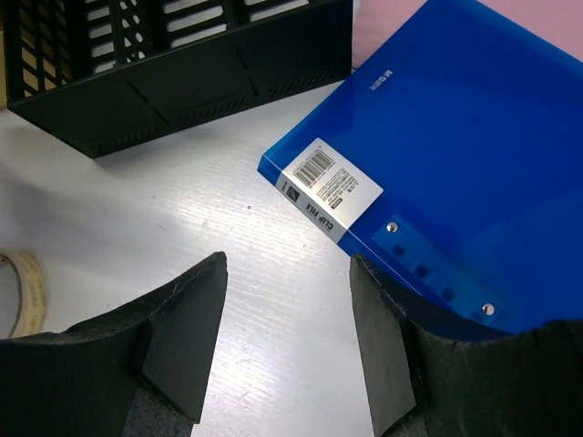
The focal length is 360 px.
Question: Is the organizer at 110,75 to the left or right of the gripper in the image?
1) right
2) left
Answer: 2)

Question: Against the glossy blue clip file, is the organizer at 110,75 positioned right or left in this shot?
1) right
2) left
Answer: 2)

